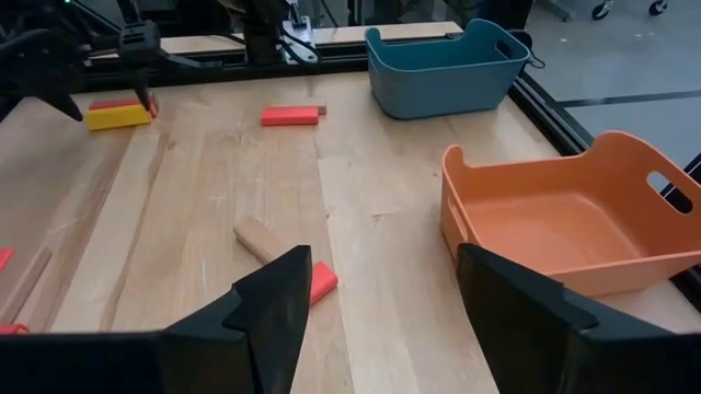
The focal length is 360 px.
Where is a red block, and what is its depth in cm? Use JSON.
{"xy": [278, 115], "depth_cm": 46.8}
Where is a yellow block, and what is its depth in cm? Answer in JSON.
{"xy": [127, 115], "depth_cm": 45.8}
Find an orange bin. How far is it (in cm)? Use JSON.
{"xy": [571, 213], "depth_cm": 36.4}
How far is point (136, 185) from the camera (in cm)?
39.3
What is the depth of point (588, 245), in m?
0.338
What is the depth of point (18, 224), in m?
0.353
